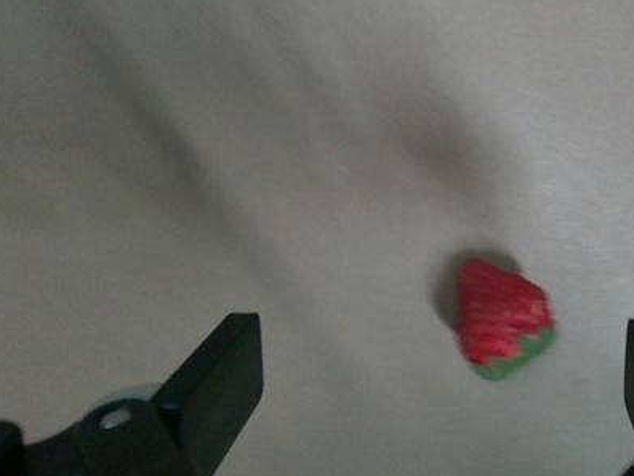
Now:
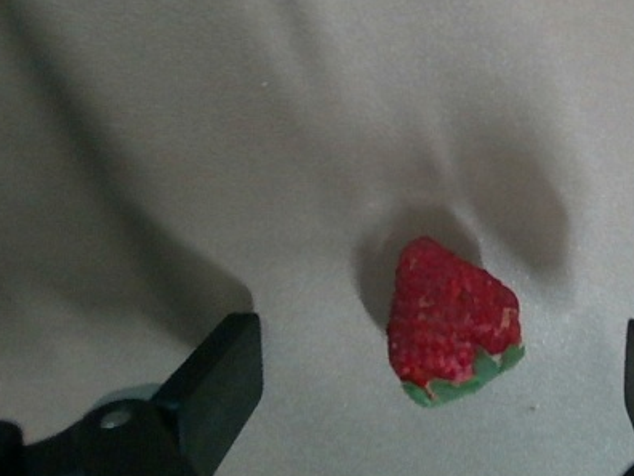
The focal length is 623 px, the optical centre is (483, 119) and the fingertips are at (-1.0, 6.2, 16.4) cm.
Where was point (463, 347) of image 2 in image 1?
[508, 332]
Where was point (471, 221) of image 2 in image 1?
[508, 243]
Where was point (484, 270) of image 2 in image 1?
[520, 276]
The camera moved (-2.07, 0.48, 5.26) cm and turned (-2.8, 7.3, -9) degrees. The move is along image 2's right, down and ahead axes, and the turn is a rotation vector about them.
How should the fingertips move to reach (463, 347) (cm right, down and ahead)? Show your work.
Same point in image 1: (508, 332)
Lens distortion: small
Without the rotation = (508, 332) rotated by (2.8, -7.3, 9) degrees = (398, 295)
Parallax in x = 398 - 463 = -65 px
Pixels from centre = 398 - 483 = -85 px
Depth = (focal length * move right - pixels from centre * move ahead) / parallax = (623 * (-2.07) - (-85) * 5.26) / (-65) = (-1289.61 - (-447.1)) / (-65) = -842.51 / (-65) = 13.0 cm
Right of the camera = (x - centre x) * depth / focal length = (463 - 483) * 13.0 / 623 = -0.4 cm
Down from the camera = (y - centre y) * depth / focal length = (347 - 119) * 13.0 / 623 = 4.8 cm
From the fingertips = (right, down, depth) - fingertips = (-0.4, 4.8, 13.0) - (-1.0, 6.2, 16.4) = (0.6, -1.4, -3.4) cm
If I closed now, would that point be between the fingertips? maybe
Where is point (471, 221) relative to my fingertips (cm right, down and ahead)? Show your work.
Same point in image 1: (508, 243)
Lens distortion: small
Without the rotation = (508, 243) rotated by (2.8, -7.3, 9) degrees = (412, 208)
Parallax in x = 412 - 471 = -59 px
Pixels from centre = 412 - 483 = -71 px
Depth = (focal length * move right - pixels from centre * move ahead) / parallax = (623 * (-2.07) - (-71) * 5.26) / (-59) = (-1289.61 - (-373.46)) / (-59) = -916.15 / (-59) = 15.5 cm
Right of the camera = (x - centre x) * depth / focal length = (471 - 483) * 15.5 / 623 = -0.3 cm
Down from the camera = (y - centre y) * depth / focal length = (221 - 119) * 15.5 / 623 = 2.5 cm
From the fingertips = (right, down, depth) - fingertips = (-0.3, 2.5, 15.5) - (-1.0, 6.2, 16.4) = (0.7, -3.7, -0.9) cm
If I closed now, would that point be between the fingertips? no
